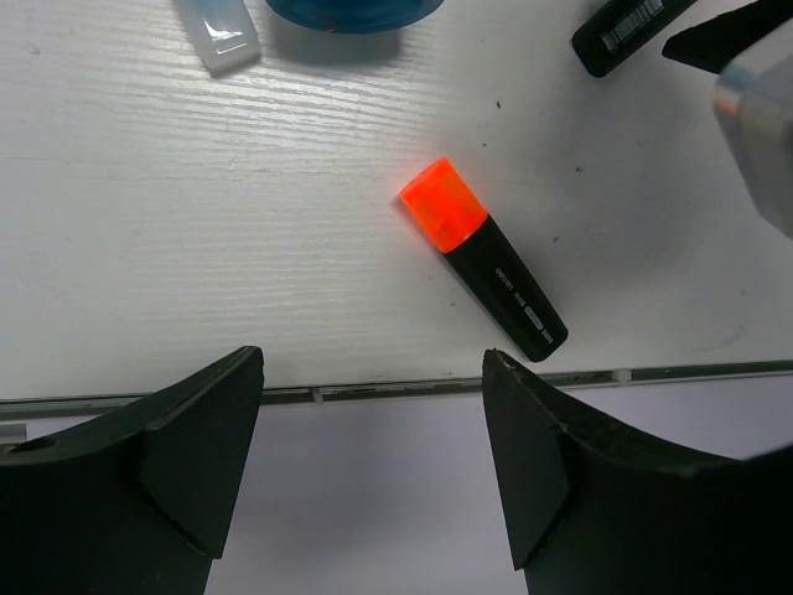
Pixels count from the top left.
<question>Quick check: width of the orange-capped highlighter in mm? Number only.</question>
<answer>26</answer>
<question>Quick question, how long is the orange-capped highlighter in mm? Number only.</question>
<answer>104</answer>
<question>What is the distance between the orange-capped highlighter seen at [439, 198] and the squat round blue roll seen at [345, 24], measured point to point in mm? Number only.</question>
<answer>77</answer>
